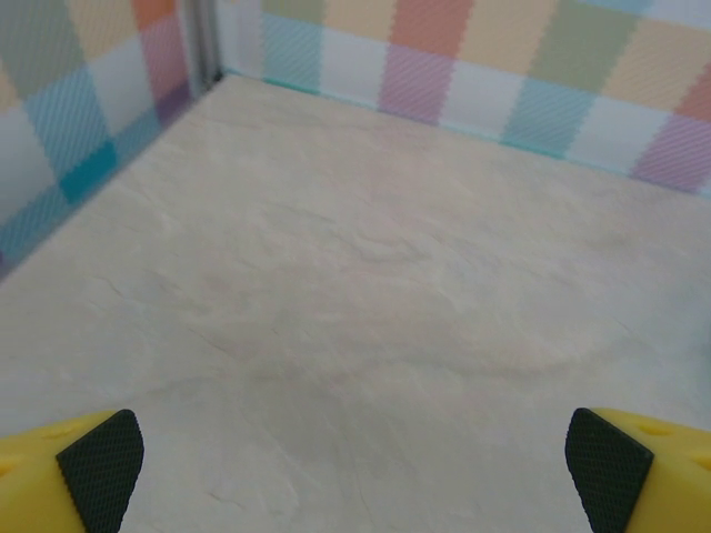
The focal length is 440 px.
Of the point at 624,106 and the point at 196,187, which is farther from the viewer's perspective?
the point at 624,106

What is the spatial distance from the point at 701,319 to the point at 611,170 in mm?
248

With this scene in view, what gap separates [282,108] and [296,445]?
1.411ft

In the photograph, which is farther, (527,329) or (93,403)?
(527,329)

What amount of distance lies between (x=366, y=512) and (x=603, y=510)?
0.221m

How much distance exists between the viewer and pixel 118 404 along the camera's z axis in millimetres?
298

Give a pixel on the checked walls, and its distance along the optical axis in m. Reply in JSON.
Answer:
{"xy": [468, 54], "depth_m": 0.529}

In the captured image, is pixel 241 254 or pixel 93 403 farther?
pixel 241 254

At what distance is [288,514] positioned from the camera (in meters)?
0.266

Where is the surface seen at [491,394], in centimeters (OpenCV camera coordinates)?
(10.9, 9.7, 33.4)

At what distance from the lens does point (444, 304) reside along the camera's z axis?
15.19 inches

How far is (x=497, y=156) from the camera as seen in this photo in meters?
0.550

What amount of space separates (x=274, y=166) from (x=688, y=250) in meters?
0.463

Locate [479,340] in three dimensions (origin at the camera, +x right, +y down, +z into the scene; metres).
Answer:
(0.109, 0.061, 0.365)

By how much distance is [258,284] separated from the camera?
0.378 meters

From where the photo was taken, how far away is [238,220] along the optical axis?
0.426 m

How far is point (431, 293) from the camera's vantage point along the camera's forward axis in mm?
393

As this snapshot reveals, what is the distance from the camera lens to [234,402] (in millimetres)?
308
